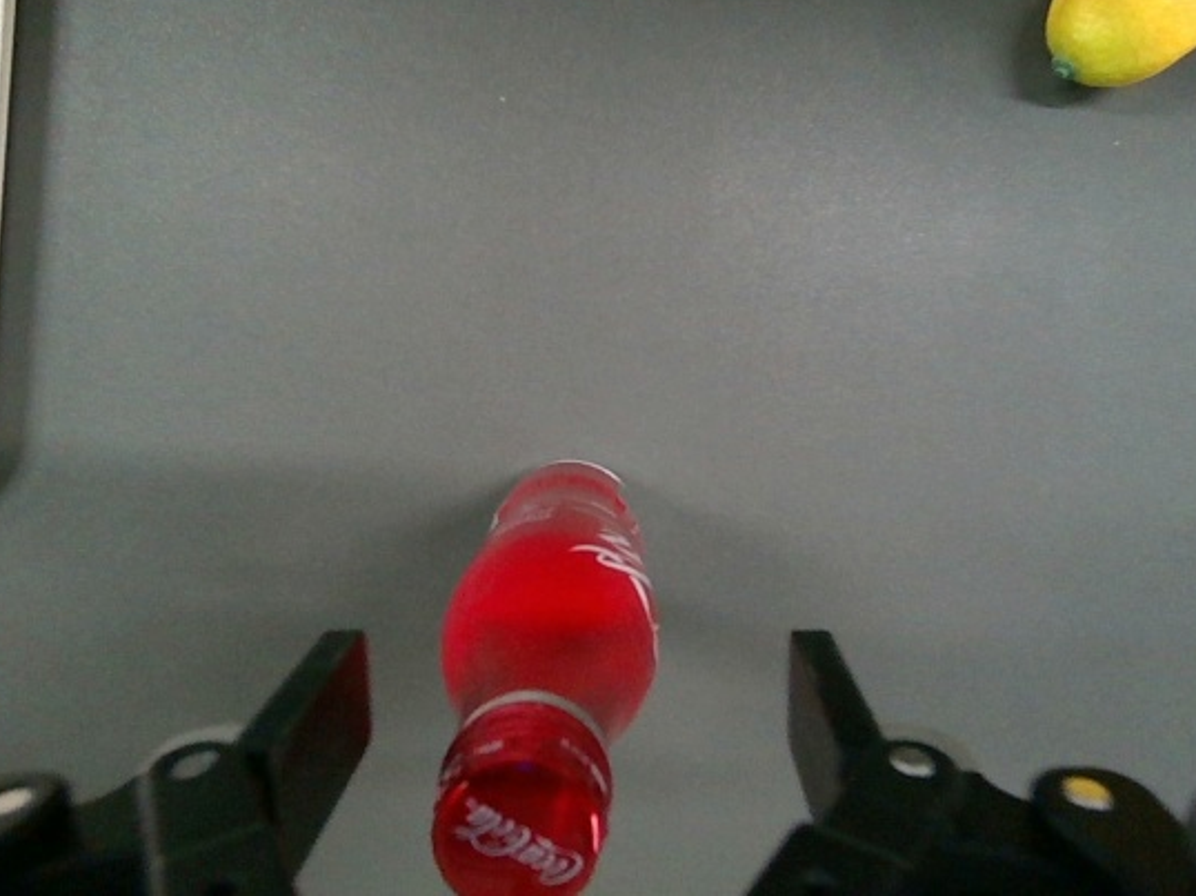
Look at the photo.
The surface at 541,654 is 14.4 centimetres above the table.
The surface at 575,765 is 18.0 centimetres above the table.
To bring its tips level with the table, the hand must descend 15.7 centimetres.
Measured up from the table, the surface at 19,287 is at 0.0 centimetres.
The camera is 30.9 centimetres above the table.
